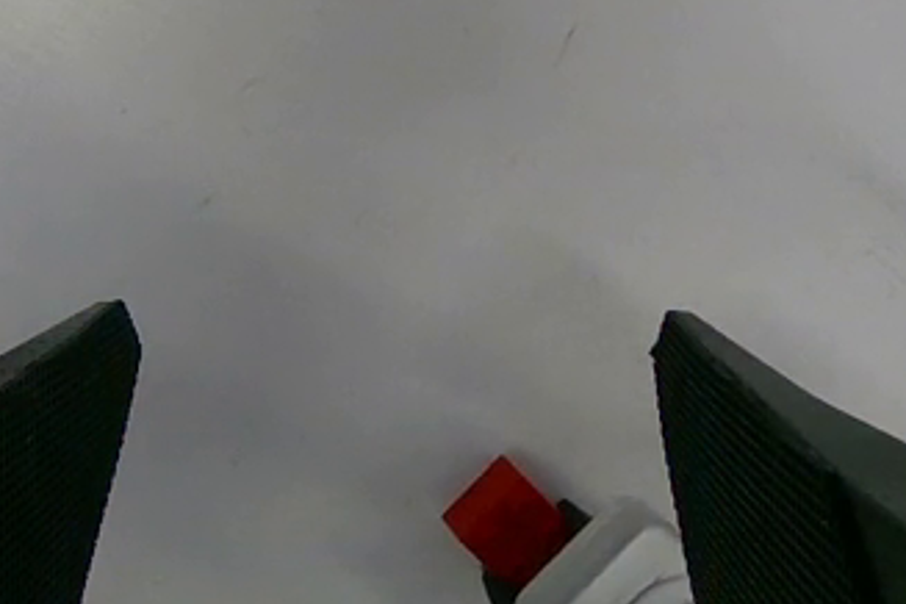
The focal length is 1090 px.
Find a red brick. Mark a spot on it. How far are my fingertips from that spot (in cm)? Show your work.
Where the fingertips would meet: at (390, 325), depth ≈ 14.9 cm
Red brick: at (500, 516), depth ≈ 37.9 cm
Forward = object depth - fingertip depth = 37.9 - 14.9 = 23.0 cm
Right of the fingertips ≈ 2.9 cm
Down from the fingertips ≈ 9.4 cm
Total distance = √(forward² + right² + down²) = √(23.0² + 2.9² + 9.4²) = 25.0 cm
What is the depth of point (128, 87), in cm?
33.0
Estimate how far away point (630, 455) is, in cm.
41.2
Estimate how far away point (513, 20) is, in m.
0.369
